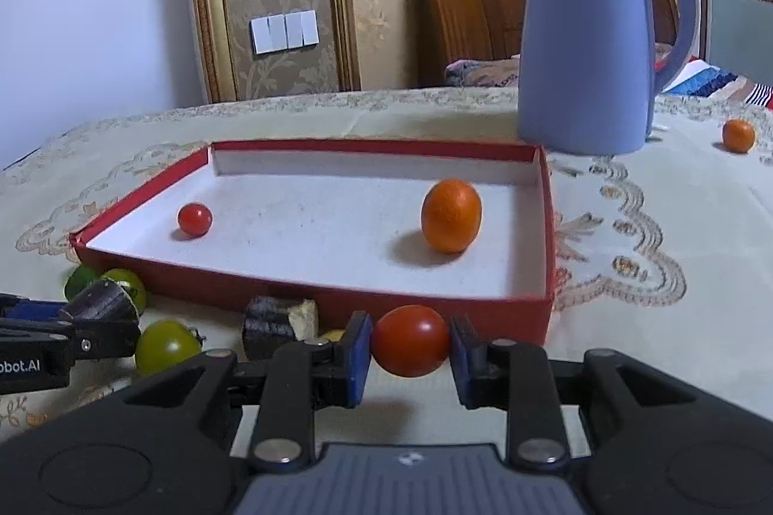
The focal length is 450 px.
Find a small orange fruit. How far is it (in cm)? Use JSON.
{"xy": [739, 135], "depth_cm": 40.9}
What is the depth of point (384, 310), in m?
0.205
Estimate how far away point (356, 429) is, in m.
0.172
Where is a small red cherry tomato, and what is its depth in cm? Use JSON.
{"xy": [195, 219], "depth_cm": 31.6}
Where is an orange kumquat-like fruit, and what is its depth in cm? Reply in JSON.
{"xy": [451, 215], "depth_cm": 26.2}
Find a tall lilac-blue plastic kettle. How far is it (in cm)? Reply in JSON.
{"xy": [586, 55], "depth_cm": 39.5}
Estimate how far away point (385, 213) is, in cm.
33.4
